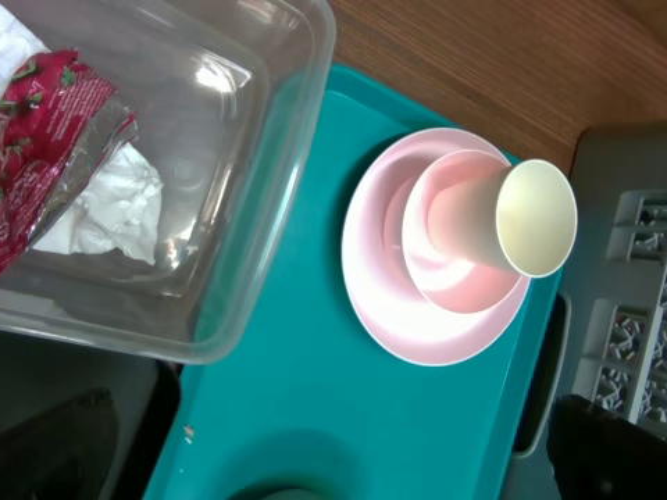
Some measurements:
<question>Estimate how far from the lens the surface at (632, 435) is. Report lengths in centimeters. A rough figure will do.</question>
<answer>7 cm from the camera.</answer>
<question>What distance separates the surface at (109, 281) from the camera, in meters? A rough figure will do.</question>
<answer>Maybe 0.28 m.</answer>
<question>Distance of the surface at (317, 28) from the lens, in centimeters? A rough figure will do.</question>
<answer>Estimated at 21 cm.</answer>
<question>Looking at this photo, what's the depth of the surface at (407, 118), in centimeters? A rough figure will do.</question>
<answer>The surface at (407, 118) sits about 35 cm away.</answer>
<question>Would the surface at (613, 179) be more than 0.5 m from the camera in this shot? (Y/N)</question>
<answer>N</answer>
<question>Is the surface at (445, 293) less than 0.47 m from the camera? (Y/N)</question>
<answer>Y</answer>
